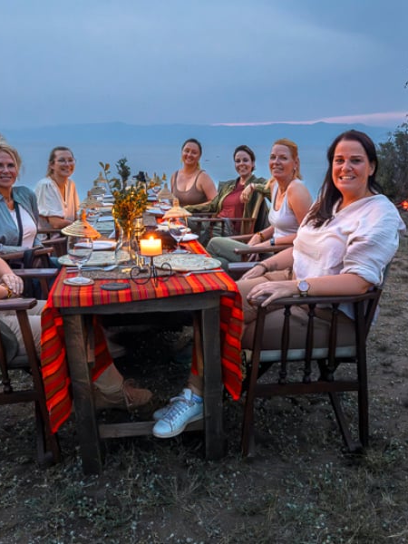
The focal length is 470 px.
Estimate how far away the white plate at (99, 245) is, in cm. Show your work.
Endpoints: (78, 243), (116, 242)
Real size ≈ 22.1 cm
Apparent size = sqrt((116 - 78)^2 + (243 - 242)^2) = 38 px
Distance = focal length * real size / apparent size = 470 * 22.1 / 38 = 273.3 cm
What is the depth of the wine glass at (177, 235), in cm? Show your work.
Endpoints: (169, 219), (180, 251)
Real size ≈ 22.3 cm
Apparent size = sqrt((180 - 169)^2 + (251 - 219)^2) = 34 px
Distance = focal length * real size / apparent size = 470 * 22.3 / 34 = 308.3 cm
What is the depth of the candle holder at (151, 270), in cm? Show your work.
Endpoints: (129, 274), (173, 272)
Real size ≈ 19.9 cm
Apparent size = sqrt((173 - 129)^2 + (274 - 272)^2) = 44 px
Distance = focal length * real size / apparent size = 470 * 19.9 / 44 = 212.6 cm
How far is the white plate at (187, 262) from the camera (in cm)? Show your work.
Endpoints: (153, 262), (220, 262)
Real size ≈ 32.5 cm
Apparent size = 220 - 153 = 67 px
Distance = focal length * real size / apparent size = 470 * 32.5 / 67 = 228.0 cm
